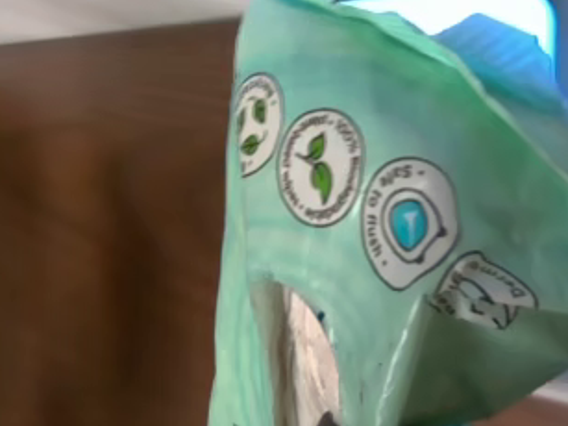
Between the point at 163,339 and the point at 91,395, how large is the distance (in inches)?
2.76

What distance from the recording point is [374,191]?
80 mm

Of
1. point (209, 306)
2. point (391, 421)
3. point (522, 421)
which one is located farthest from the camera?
point (209, 306)

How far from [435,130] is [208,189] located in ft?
0.866

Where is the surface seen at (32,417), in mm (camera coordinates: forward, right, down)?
(404, -160, 132)

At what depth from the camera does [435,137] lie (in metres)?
0.080

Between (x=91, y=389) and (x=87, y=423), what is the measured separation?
0.062 ft

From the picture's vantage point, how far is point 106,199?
1.333 feet

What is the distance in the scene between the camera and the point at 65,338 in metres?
0.401

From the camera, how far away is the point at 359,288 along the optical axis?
0.260ft

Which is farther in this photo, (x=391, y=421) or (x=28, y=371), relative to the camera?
(x=28, y=371)

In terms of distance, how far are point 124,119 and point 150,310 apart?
0.137 metres

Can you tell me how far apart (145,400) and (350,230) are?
282 mm

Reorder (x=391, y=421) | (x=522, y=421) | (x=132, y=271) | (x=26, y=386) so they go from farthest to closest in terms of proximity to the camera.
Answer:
(x=26, y=386) > (x=132, y=271) > (x=522, y=421) > (x=391, y=421)

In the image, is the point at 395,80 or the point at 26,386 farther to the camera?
the point at 26,386

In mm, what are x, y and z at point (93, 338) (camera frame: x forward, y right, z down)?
(379, -114, 76)

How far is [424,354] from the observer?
7.5 centimetres

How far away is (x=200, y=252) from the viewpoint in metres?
0.329

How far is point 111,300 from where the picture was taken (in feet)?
1.232

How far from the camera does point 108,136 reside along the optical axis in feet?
1.387

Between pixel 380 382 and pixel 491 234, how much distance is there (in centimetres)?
2.4

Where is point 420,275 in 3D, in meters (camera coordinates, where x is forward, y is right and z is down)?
(0.075, 0.018, 0.008)

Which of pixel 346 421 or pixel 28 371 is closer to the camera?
pixel 346 421
